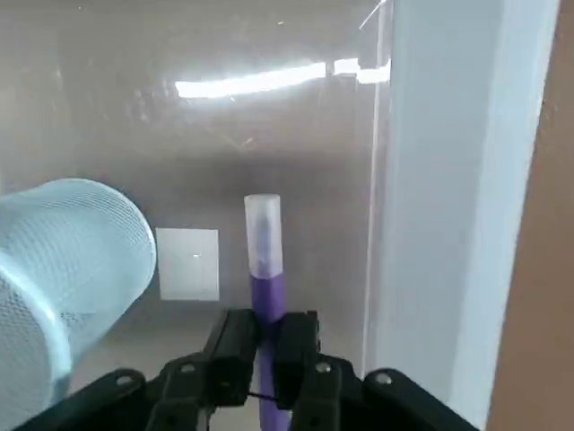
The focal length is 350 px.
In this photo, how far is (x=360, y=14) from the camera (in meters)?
0.176

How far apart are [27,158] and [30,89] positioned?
0.118 ft

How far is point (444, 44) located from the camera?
0.182 meters

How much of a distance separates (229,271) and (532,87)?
0.656ft

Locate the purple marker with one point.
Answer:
[264, 260]

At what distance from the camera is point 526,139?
0.646ft

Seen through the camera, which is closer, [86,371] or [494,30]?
[494,30]

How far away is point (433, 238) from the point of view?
0.209m

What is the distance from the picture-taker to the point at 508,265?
216mm

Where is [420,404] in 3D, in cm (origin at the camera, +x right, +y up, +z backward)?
(3.3, -4.7, -8.7)

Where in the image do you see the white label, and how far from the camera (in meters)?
(186, 262), 0.204 meters

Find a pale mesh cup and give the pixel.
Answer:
[62, 260]

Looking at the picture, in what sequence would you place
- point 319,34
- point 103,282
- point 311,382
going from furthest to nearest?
point 319,34
point 103,282
point 311,382

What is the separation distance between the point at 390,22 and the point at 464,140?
0.248 feet

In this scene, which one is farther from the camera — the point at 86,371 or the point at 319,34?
the point at 86,371

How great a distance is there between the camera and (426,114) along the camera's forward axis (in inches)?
7.51

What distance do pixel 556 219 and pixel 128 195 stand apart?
0.833 feet

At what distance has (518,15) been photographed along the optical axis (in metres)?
0.180

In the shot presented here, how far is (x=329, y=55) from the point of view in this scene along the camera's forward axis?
18.0cm

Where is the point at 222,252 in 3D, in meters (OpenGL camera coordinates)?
(-0.039, -0.020, -0.204)
